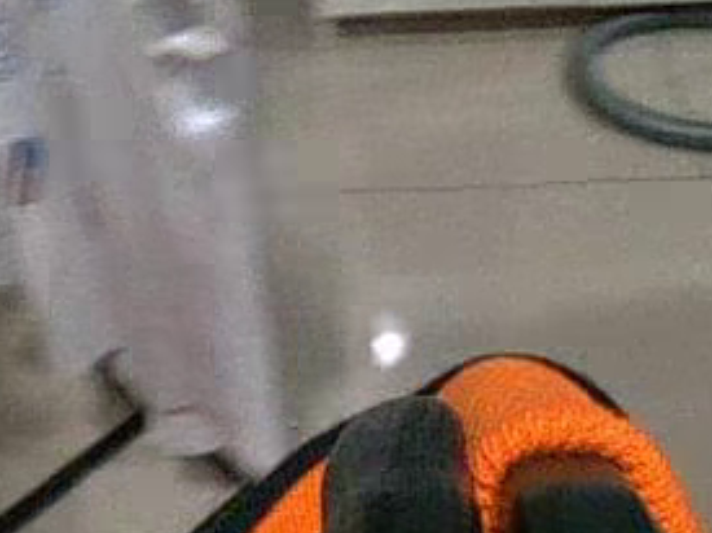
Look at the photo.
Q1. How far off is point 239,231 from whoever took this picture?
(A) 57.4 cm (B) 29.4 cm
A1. (A) 57.4 cm

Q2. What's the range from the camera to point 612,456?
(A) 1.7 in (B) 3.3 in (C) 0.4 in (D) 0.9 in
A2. (B) 3.3 in

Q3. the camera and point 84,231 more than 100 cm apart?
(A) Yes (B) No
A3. (B) No

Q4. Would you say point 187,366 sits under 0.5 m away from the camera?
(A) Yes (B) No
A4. (B) No

